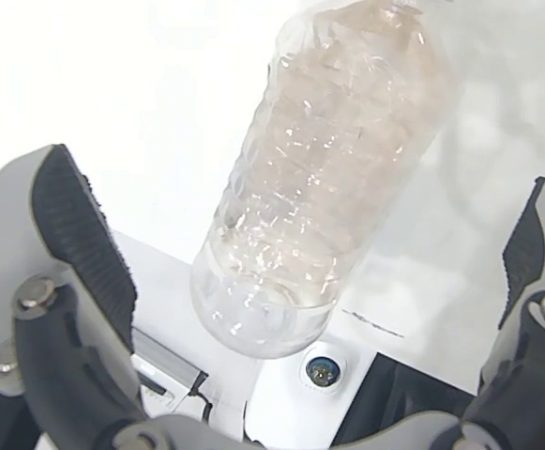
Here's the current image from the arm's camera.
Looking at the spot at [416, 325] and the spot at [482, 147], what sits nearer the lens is the spot at [482, 147].
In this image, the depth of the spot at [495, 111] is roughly 17.5 centimetres.
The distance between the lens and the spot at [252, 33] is 18.9 centimetres.
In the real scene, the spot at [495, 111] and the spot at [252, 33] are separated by 11.0 centimetres, point to point.
